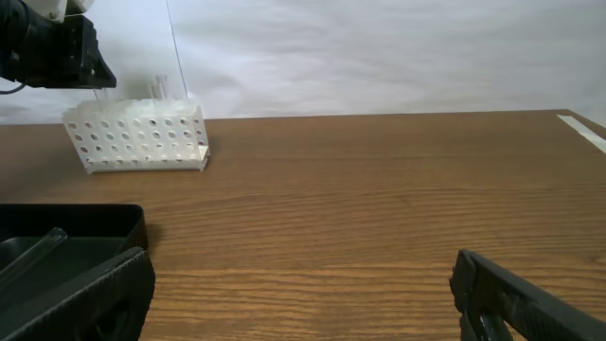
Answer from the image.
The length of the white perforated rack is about 186 mm.
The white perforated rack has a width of 101 mm.
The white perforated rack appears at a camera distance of 435 mm.
